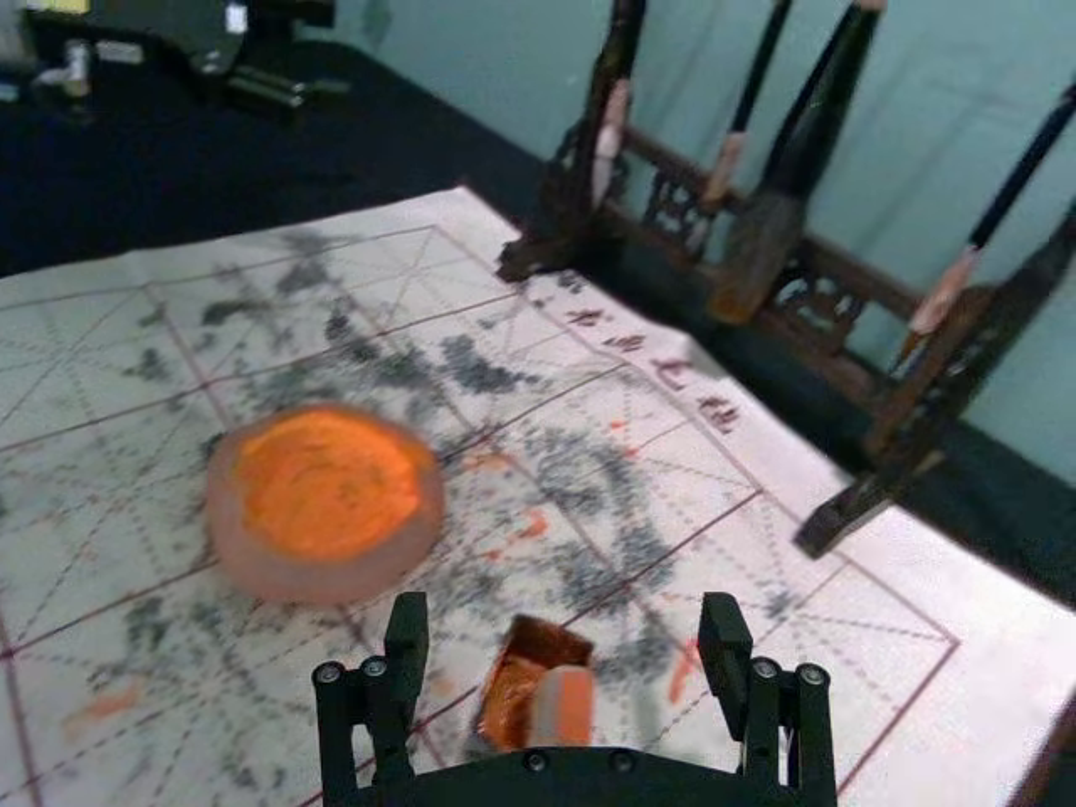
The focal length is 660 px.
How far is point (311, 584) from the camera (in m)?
0.241
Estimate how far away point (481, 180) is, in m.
0.548
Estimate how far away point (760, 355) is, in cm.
40.6
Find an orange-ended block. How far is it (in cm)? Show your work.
Location: (562, 706)
Edges: (532, 706), (592, 706)
Size in pixels = 592 - 532 = 60 px
Actual size ≈ 1.5 cm
Depth = focal length * actual size / size in pixels = 660 * 1.5 / 60 = 16.5 cm
